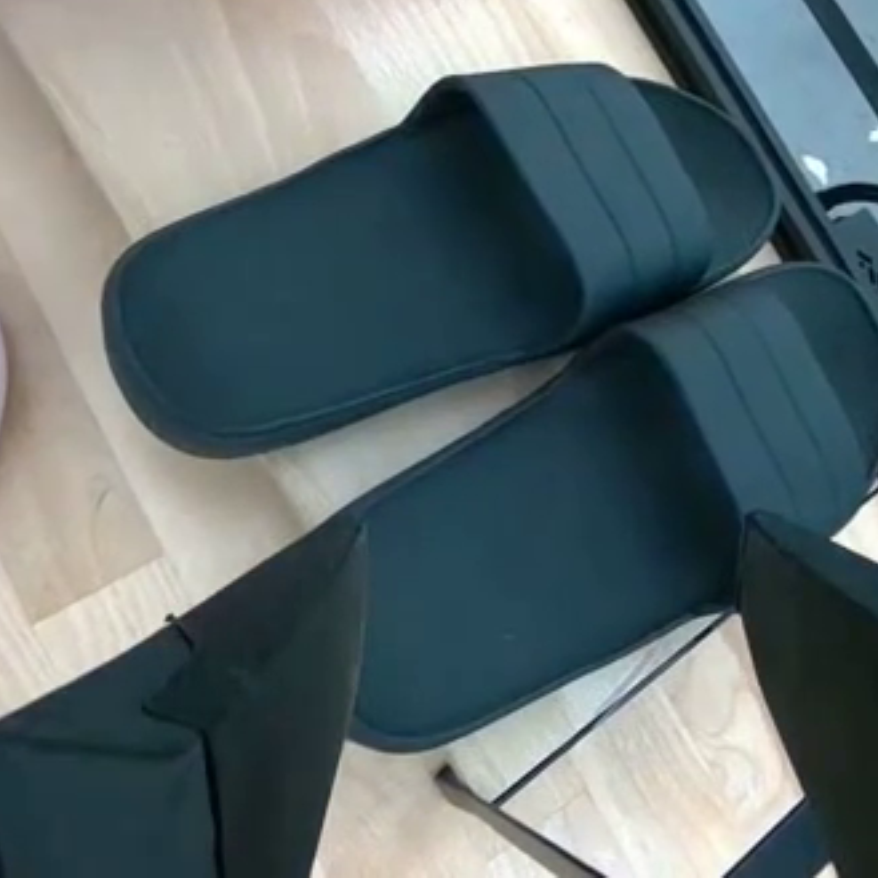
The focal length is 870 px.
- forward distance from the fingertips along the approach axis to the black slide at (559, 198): 175 mm
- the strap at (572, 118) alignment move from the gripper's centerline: right by 24 mm, up by 44 mm
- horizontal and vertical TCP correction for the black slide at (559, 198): right by 18 mm, up by 21 mm
